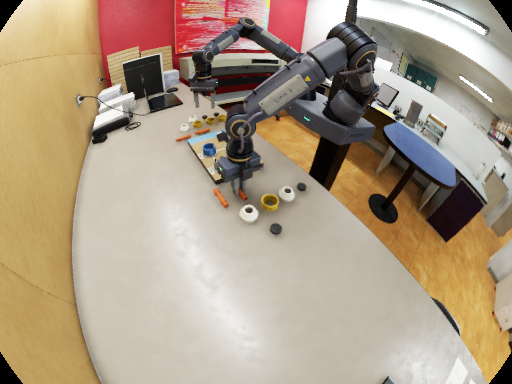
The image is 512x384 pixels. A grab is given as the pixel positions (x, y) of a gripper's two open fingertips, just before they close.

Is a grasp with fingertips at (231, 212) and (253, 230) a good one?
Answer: No

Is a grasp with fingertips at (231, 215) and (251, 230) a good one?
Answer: No

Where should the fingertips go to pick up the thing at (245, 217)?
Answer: [[236, 215], [261, 217]]

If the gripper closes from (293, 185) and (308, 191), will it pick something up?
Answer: Yes

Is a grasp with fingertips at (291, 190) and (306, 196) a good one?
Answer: No

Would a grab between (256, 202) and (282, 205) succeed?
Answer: Yes

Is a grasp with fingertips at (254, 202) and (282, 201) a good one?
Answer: Yes

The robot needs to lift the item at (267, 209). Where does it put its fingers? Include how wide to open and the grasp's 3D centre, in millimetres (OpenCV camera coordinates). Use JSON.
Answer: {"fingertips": [[257, 202], [280, 207]], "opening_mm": 70, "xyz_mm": [39, 38, 534]}

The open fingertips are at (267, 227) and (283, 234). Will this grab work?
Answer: Yes

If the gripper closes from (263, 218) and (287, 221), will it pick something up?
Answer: No

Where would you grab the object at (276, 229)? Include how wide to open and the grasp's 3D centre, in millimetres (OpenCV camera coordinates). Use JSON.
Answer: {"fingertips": [[266, 228], [284, 233]], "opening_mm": 52, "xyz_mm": [52, 104, 477]}

